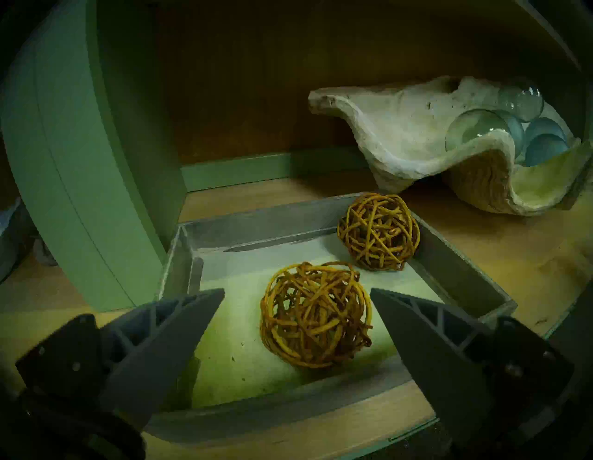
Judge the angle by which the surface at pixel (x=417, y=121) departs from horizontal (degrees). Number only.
66
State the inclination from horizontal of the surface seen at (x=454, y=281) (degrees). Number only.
88
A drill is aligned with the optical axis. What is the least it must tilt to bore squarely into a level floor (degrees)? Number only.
54
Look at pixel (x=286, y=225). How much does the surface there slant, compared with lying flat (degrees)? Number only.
85
